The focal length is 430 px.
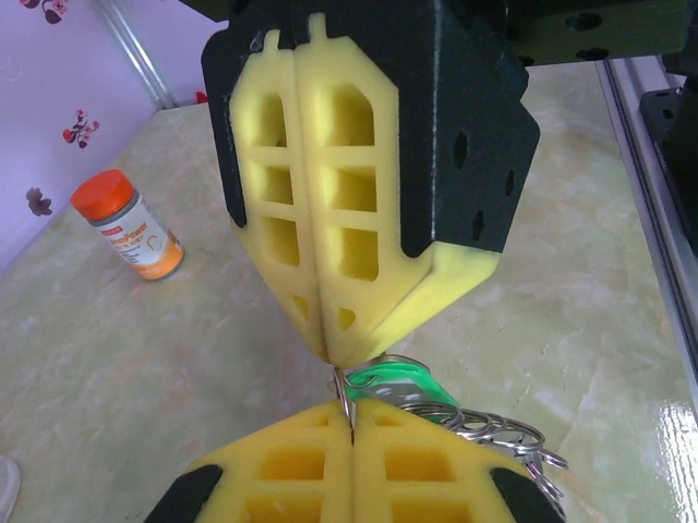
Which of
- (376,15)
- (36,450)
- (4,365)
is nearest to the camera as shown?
(376,15)

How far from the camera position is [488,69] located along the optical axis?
0.227 ft

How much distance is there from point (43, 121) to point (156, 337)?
44.7 centimetres

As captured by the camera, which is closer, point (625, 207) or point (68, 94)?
point (625, 207)

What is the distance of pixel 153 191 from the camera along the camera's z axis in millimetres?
584

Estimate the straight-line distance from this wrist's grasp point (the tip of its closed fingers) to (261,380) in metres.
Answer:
0.251

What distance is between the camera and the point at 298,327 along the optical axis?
3.71 inches

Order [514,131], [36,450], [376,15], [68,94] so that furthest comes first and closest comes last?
1. [68,94]
2. [36,450]
3. [514,131]
4. [376,15]

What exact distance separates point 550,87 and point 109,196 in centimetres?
48.0

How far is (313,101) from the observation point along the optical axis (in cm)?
7.2

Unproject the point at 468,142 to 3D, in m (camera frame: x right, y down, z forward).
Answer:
(0.019, -0.019, 0.069)

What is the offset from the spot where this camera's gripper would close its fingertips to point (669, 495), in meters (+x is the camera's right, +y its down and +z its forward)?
(0.160, 0.088, 0.119)

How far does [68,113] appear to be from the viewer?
0.654 m

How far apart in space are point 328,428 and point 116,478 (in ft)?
1.015

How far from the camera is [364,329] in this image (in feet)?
0.269

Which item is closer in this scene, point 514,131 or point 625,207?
point 514,131

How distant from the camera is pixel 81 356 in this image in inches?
15.83

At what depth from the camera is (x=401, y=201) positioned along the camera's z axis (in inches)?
2.65

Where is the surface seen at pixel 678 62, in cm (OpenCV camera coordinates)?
(22.3, -13.4, 28.7)

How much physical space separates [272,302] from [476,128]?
0.330 m

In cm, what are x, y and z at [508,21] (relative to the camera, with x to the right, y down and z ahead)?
(3.2, -4.8, 8.4)

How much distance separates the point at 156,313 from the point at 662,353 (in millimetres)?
409

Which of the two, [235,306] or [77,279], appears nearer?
[235,306]

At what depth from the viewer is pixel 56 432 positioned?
34.9 centimetres

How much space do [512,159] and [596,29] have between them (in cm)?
2.9

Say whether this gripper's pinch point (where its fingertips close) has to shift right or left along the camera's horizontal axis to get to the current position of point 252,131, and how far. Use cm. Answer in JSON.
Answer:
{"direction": "left", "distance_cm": 2.0}

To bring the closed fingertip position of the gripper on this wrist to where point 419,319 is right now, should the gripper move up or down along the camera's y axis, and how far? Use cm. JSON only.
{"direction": "up", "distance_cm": 1.8}
